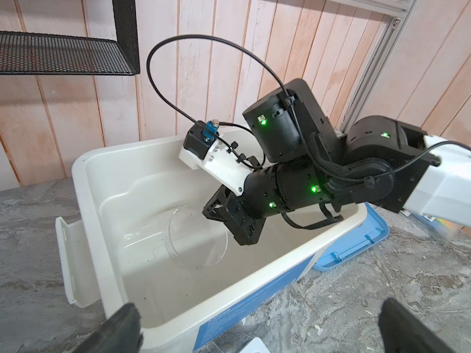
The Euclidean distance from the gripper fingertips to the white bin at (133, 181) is 12.9 inches.
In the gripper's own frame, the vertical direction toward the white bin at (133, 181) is down.
